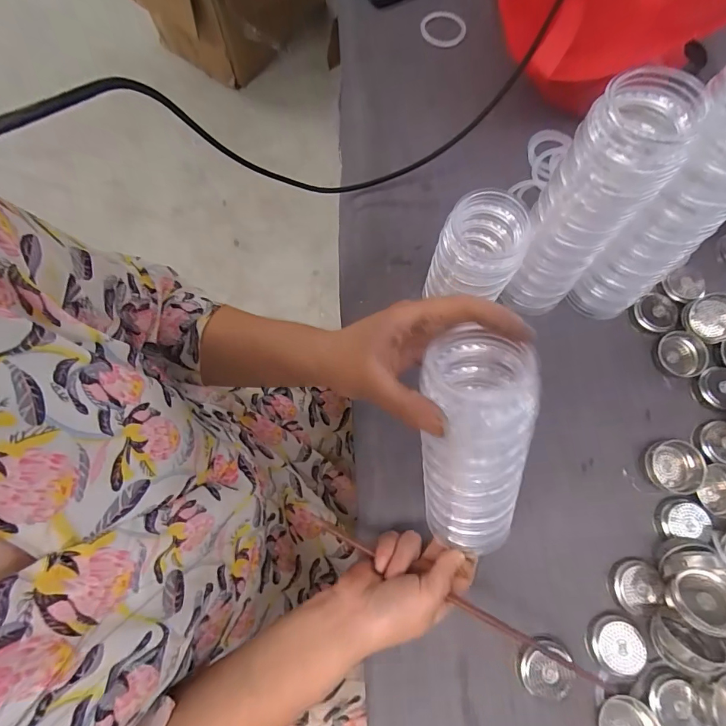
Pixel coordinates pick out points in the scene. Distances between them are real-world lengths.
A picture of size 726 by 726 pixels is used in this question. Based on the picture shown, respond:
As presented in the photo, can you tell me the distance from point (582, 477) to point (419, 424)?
247 mm

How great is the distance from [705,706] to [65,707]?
0.43 m

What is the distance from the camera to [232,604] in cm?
33.1

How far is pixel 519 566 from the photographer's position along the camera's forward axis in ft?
1.18

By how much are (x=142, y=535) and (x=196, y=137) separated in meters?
1.27

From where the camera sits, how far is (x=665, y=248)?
1.063ft

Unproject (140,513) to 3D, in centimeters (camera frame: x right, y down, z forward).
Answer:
(-14.0, 9.5, 25.8)

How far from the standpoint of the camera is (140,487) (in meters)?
0.26

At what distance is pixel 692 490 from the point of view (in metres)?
0.36

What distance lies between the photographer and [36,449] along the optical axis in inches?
8.21

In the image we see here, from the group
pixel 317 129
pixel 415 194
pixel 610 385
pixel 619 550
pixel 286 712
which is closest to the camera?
pixel 286 712

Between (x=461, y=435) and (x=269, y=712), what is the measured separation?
21.9 centimetres

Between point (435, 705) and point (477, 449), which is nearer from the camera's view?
point (477, 449)

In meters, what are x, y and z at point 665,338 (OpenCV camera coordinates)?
(0.303, -0.025, 0.412)

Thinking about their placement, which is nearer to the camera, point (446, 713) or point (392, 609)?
point (392, 609)

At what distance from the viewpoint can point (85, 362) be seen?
9.22 inches

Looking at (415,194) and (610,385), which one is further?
(415,194)

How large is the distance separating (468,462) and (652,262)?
9.62 inches

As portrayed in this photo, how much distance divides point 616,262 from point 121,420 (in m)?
0.40

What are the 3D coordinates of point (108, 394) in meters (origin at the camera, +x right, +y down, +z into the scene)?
(-0.153, 0.019, 0.247)

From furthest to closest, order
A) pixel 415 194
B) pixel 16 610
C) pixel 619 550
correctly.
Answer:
pixel 415 194
pixel 619 550
pixel 16 610

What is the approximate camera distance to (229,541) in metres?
0.34

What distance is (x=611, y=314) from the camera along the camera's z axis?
1.354ft
